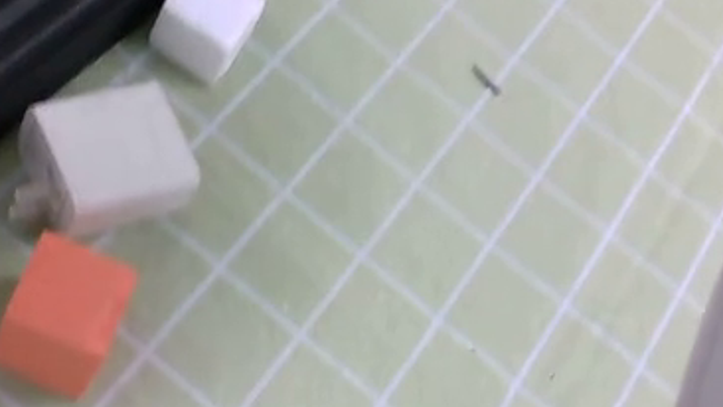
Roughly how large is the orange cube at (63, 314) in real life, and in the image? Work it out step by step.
Real span ≈ 5.1 cm
Edge pixels: (33, 382), (94, 249)
Apparent span = √((94 - 33)² + (382 - 249)²) = 146 px
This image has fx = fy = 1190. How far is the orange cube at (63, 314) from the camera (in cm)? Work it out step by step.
Depth = focal length × real span / apparent span = 1190 × 5.1 / 146 = 41.6 cm
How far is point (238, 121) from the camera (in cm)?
50.0
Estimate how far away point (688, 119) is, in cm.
59.0
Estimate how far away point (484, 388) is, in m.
0.48
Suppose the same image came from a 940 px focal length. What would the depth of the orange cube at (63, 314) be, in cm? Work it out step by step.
Depth = focal length × real span / apparent span = 940 × 5.1 / 146 = 32.8 cm
